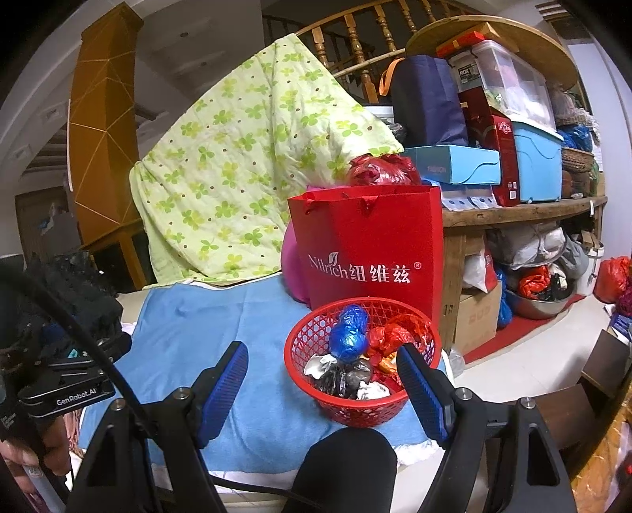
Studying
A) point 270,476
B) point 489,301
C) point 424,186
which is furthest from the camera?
point 489,301

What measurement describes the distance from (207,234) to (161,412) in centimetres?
127.7

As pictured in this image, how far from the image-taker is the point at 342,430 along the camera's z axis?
0.35m

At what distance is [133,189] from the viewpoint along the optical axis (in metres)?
1.06

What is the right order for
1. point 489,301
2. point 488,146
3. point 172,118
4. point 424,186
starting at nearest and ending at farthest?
1. point 424,186
2. point 488,146
3. point 489,301
4. point 172,118

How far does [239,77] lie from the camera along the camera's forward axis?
3.255 feet

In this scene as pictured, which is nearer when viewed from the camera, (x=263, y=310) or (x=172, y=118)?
(x=263, y=310)

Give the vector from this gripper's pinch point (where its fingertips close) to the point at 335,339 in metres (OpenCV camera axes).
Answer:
(0.026, 0.067, 0.270)

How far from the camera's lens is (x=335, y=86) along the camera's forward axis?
34.10 inches

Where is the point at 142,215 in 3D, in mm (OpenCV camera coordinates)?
(-1045, -369, 1116)

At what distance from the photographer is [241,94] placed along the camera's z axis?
3.380 feet

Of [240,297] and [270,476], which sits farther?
[240,297]

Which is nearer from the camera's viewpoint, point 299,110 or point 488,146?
point 488,146

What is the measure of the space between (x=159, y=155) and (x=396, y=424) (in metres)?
1.63

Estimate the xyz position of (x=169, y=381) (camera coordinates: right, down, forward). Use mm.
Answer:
(-391, 270, 499)

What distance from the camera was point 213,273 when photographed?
113.3 cm

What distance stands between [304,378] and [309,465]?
0.500ft

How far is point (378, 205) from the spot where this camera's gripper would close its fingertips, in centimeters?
32.6

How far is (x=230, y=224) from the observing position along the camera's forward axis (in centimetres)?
122.0

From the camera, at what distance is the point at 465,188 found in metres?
0.59

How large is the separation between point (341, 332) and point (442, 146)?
1.820 ft

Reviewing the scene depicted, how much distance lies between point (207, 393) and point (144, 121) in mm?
4955

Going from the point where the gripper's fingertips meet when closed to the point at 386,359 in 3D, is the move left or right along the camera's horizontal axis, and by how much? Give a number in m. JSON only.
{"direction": "right", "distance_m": 0.111}

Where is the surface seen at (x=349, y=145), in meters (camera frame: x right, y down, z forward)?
(0.102, -0.449, 0.729)

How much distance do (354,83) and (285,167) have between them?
2271 millimetres

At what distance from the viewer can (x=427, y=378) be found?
0.09m

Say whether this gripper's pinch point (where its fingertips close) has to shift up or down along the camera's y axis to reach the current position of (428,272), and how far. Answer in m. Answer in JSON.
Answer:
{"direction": "up", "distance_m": 0.045}
